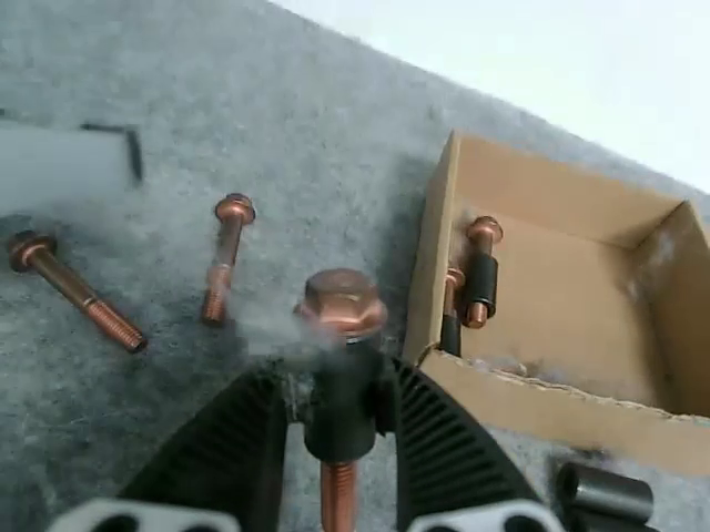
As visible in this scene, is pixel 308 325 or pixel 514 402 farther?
pixel 514 402

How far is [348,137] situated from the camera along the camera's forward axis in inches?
15.18

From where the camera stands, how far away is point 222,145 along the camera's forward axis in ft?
1.109

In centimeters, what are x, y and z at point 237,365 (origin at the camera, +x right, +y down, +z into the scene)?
(-5.9, 4.5, 22.8)

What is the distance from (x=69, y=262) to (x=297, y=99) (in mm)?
228

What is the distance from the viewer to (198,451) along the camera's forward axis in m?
0.088

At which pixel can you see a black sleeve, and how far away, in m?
(338, 417), 0.114 m

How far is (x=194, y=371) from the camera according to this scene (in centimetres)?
22.1

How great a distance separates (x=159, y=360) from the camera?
22.1cm

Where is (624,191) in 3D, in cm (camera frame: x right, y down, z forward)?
(16.6, -4.9, 32.6)

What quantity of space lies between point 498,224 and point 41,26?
1.254ft

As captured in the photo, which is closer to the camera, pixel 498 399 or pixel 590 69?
pixel 498 399

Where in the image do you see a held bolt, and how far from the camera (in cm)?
(343, 303), 10.8 cm

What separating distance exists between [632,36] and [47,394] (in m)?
0.461

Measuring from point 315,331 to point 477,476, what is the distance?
4.4 cm

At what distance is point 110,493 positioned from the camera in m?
0.180

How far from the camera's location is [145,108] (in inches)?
13.62

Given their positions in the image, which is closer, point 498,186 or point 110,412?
point 110,412

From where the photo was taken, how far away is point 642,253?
1.129 ft
